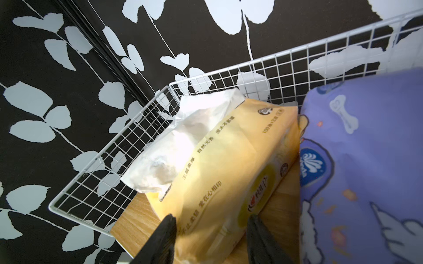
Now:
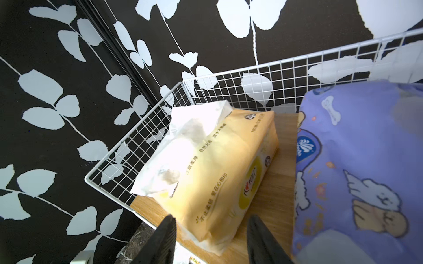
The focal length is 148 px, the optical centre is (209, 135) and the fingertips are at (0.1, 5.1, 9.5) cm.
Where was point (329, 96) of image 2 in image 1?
[339, 95]
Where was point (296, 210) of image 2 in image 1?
[304, 262]
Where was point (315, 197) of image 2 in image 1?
[331, 249]
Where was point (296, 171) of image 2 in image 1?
[301, 199]
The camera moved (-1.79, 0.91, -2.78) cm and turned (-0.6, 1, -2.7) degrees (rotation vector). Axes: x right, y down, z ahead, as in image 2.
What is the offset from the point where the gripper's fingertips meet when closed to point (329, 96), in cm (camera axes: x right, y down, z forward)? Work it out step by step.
Match in image 1: (339, 95)
Lens distortion: small
With the camera's turn undone = (339, 95) rotated by (0.6, -1, 2.7) degrees = (337, 100)
Disparity in x = 337 - 329 = 8 px, too small to triangulate
Estimated depth ≈ 11.9 cm
Right of the camera = (x - centre x) × depth / focal length = (329 - 209) × 11.9 / 148 = 9.6 cm
Down from the camera = (y - centre y) × depth / focal length = (96 - 135) × 11.9 / 148 = -3.1 cm
From the fingertips = (right, down, depth) - fingertips = (9.6, -3.1, 11.9) - (0.1, 5.1, 9.5) = (9.5, -8.2, 2.4) cm
Between the fingers? no
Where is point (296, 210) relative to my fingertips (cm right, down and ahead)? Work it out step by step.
Match in image 1: (304, 262)
Lens distortion: small
With the camera's turn undone = (304, 262) rotated by (0.6, -1, 2.7) degrees = (294, 262)
Disparity in y = 262 - 210 = 52 px
Pixels from centre = 262 - 135 = 127 px
Depth = (focal length × move down - pixels from centre × move ahead) / disparity = (148 × 0.91 - 127 × (-2.78)) / 52 = (134.68 - (-353.06)) / 52 = 487.74 / 52 = 9.4 cm
Right of the camera ≈ 5.6 cm
Down from the camera ≈ 4.4 cm
From the fingertips = (right, down, depth) - fingertips = (5.6, 4.4, 9.4) - (0.1, 5.1, 9.5) = (5.5, -0.7, -0.1) cm
Between the fingers? no
